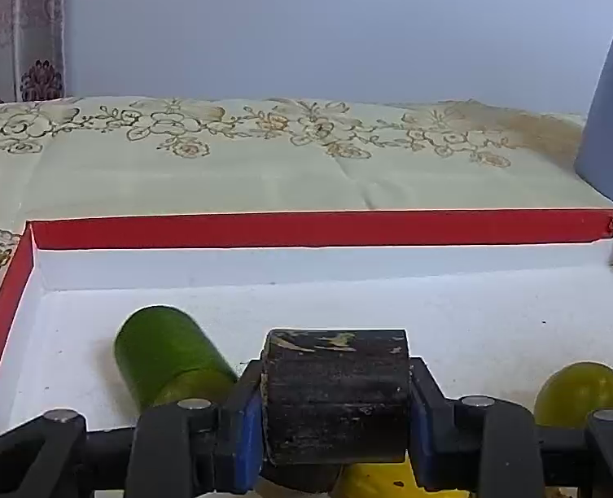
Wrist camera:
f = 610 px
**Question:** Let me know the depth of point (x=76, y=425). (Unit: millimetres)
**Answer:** 92 mm or so.

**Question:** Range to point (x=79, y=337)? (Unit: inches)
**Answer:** That's 9.4 in.

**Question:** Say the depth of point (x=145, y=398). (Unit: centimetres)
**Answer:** Somewhere near 18.3 cm.

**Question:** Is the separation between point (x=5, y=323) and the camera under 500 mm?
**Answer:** yes

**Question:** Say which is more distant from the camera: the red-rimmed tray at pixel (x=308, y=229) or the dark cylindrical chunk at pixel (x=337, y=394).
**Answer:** The red-rimmed tray is deeper.

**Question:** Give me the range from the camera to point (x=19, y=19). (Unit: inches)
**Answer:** Estimated at 42.0 in.

